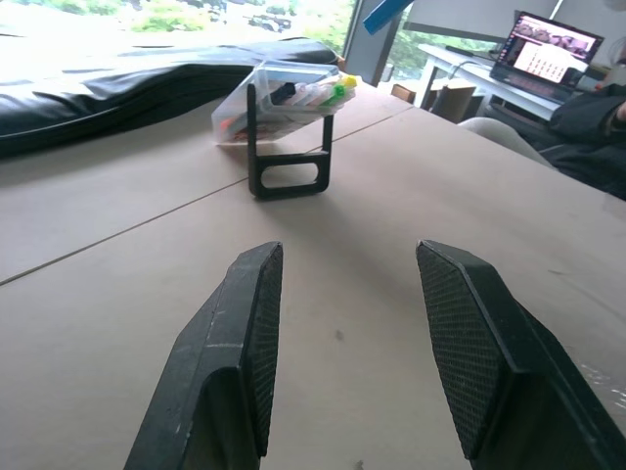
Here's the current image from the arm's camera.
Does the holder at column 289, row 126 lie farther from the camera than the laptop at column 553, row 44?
No.

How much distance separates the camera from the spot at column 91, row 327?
About 193 millimeters.

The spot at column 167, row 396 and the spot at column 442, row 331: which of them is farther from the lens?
The spot at column 442, row 331.

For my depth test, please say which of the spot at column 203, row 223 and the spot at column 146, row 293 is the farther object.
The spot at column 203, row 223.

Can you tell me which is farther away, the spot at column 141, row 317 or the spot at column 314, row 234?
The spot at column 314, row 234.

